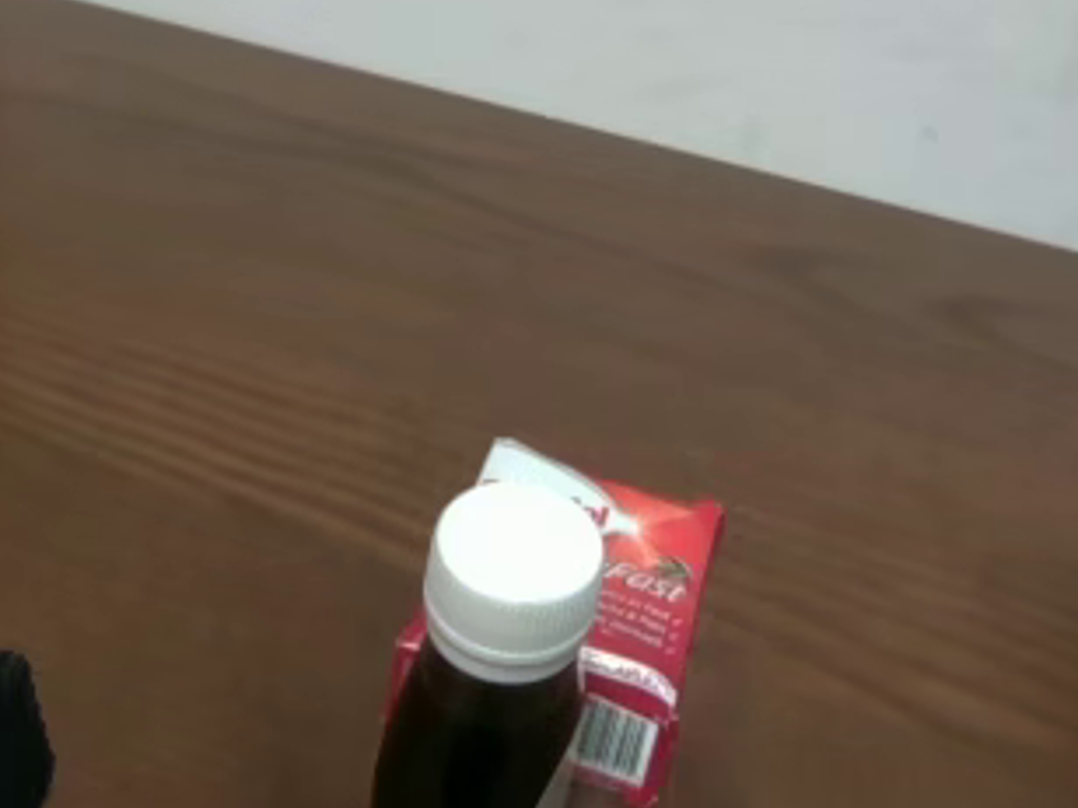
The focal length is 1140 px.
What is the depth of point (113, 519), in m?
0.338
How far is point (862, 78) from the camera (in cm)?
58.7
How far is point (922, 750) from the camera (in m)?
0.308
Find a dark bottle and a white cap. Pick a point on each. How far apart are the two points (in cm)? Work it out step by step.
Dark bottle: at (470, 764), depth ≈ 19.6 cm
White cap: at (512, 589), depth ≈ 18.5 cm
Offset in the image plane ≈ 3.4 cm
Depth offset = 19.6 - 18.5 = 1.1 cm
Total distance = sqrt(offset in the image plane^2 + depth offset^2) = sqrt(3.4^2 + 1.1^2) = 3.6 cm
